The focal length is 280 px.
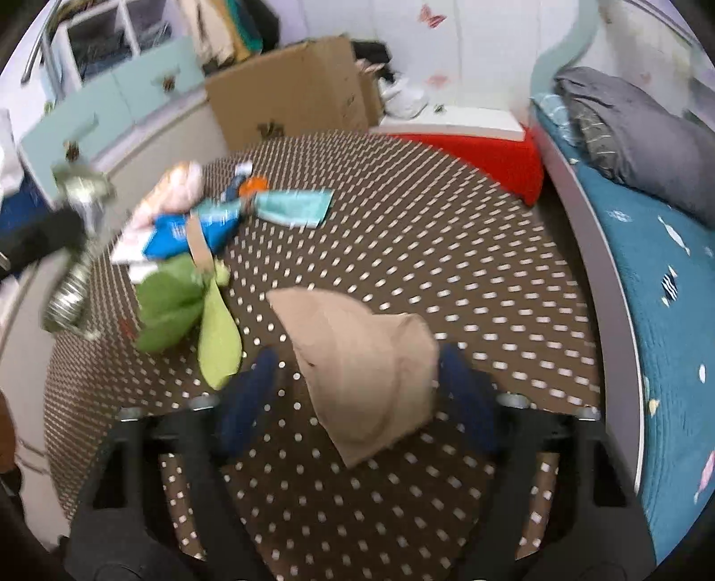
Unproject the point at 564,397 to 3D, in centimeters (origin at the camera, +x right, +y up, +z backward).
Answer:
(10.2, -6.0, -9.8)

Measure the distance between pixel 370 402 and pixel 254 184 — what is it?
22.6cm

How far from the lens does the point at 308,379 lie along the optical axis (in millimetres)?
121

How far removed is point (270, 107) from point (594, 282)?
1.054 m

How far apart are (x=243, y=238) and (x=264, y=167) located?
0.129m

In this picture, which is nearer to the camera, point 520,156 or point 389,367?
point 389,367

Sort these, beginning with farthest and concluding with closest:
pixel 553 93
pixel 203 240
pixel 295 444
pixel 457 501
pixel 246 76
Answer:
1. pixel 553 93
2. pixel 246 76
3. pixel 203 240
4. pixel 295 444
5. pixel 457 501

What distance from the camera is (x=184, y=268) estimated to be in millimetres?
179

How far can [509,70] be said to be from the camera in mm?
869

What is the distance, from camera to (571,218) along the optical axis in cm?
68.9

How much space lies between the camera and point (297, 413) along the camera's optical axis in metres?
0.122

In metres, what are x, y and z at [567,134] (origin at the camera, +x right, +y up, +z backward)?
(0.811, 0.555, -0.732)

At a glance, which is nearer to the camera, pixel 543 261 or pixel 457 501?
pixel 457 501

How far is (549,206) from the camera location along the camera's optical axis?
3.603 ft

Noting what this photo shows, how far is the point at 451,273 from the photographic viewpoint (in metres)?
0.158

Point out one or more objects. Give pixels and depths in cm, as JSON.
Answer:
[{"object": "beige cloth", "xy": [367, 358], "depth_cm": 11.3}]

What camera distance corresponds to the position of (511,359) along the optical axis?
0.118 metres

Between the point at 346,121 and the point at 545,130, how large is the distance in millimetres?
857
